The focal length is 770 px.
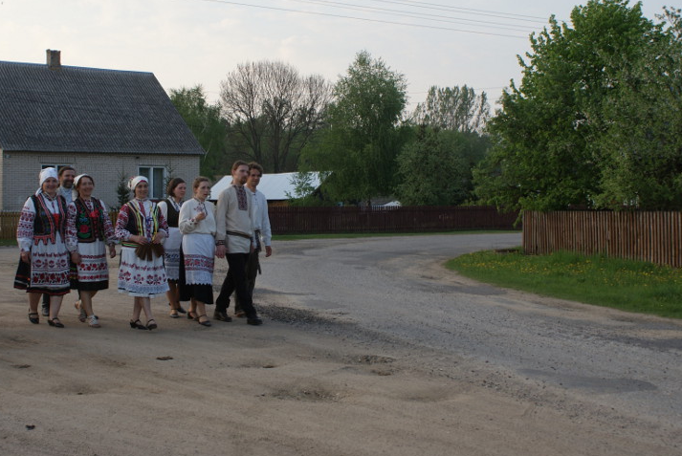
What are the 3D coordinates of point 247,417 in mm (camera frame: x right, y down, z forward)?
(-683, 1378, 5648)

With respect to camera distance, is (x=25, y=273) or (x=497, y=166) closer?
(x=25, y=273)

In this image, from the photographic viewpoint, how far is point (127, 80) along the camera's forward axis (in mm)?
41071

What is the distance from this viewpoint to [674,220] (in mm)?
18284

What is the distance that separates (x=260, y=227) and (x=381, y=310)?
7.49ft

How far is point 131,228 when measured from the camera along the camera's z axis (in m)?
9.49

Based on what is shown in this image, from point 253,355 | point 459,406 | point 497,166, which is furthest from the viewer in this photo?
point 497,166

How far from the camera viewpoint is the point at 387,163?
57.9 metres

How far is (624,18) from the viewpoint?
74.0ft

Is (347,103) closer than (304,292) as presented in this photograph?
No

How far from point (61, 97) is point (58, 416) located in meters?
34.9

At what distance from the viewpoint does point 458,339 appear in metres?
9.05

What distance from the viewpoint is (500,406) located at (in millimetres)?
6056

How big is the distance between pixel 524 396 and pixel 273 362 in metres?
2.47

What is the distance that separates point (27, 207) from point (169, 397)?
4.28 meters

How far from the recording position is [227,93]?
73.6m

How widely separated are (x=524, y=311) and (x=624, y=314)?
1.46m

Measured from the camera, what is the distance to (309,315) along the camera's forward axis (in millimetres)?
10819

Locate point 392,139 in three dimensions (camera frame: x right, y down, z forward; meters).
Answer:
(3.86, -6.67, 57.88)

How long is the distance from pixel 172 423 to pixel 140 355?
2.55m

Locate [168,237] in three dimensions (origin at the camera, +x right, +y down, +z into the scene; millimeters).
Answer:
(-2302, 128, 10273)

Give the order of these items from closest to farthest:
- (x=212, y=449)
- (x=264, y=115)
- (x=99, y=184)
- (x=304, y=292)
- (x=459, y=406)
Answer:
(x=212, y=449), (x=459, y=406), (x=304, y=292), (x=99, y=184), (x=264, y=115)

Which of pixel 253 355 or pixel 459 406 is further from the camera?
pixel 253 355
